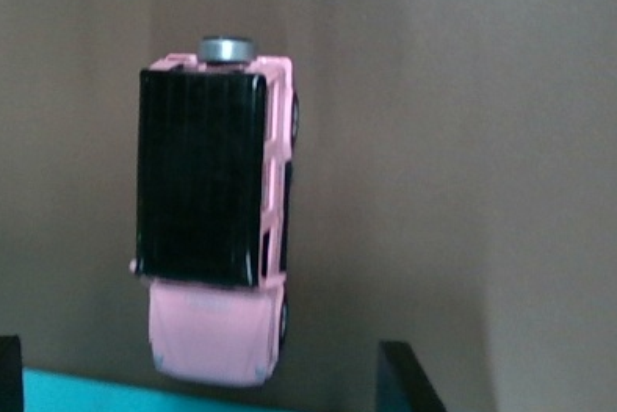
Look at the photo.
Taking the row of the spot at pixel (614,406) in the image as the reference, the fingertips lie above it.
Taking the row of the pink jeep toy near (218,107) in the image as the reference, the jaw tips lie below it.
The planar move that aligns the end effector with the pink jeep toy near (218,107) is 0.4 centimeters to the right and 6.7 centimeters up.
